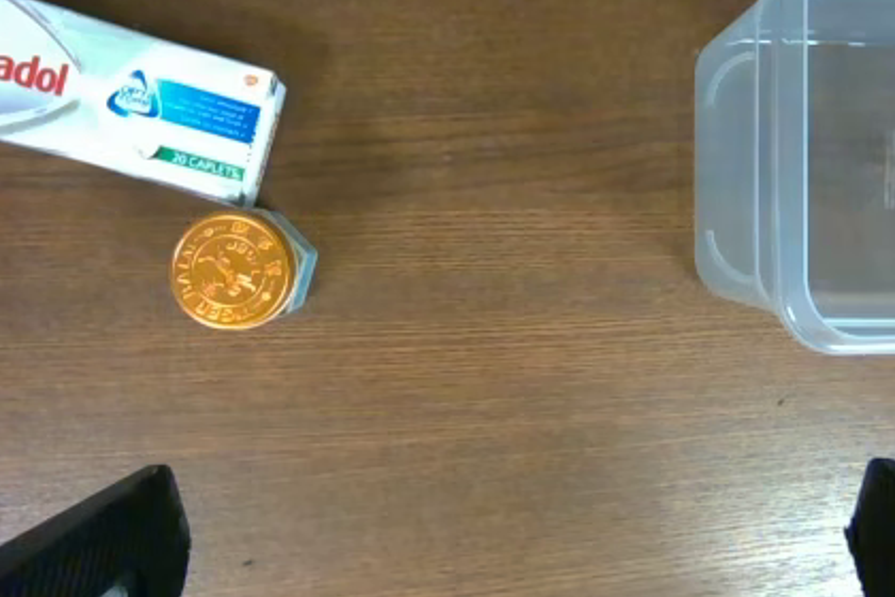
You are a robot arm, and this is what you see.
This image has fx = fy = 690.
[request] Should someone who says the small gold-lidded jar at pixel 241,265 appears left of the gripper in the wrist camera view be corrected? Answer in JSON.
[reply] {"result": "no"}
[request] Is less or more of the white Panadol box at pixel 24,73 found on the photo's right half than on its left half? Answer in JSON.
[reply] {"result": "less"}
